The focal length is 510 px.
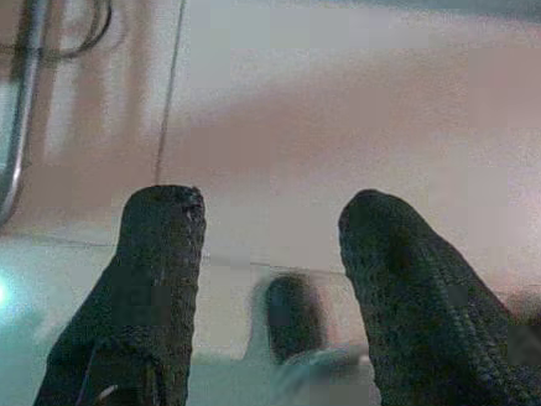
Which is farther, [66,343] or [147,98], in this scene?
[147,98]

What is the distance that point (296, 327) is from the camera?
0.63 m

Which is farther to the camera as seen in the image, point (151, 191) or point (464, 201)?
point (464, 201)

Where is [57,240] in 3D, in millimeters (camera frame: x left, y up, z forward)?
(286, -51, 651)

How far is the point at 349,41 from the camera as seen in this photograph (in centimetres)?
68.8

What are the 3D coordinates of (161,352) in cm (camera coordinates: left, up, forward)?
(1.4, -1.8, 6.1)

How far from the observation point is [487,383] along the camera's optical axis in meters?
0.06

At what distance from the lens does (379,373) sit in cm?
8.6

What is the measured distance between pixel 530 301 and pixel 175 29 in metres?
0.60

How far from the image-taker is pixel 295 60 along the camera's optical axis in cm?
68.4

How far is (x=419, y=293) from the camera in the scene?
73 millimetres

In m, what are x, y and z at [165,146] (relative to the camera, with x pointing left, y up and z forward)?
(0.144, 0.077, 0.670)

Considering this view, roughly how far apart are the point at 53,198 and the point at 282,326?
34.7 cm

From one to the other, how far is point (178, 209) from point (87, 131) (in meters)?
0.63

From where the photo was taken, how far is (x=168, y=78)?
0.67 m

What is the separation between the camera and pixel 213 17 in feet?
2.23

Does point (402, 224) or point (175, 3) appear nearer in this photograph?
point (402, 224)

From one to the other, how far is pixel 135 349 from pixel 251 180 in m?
0.62

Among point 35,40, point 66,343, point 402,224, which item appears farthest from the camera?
point 35,40

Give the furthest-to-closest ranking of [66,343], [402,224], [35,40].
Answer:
[35,40] → [402,224] → [66,343]

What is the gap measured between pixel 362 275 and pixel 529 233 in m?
0.67

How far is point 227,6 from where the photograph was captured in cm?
68.1

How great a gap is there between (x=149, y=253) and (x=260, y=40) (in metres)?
0.65
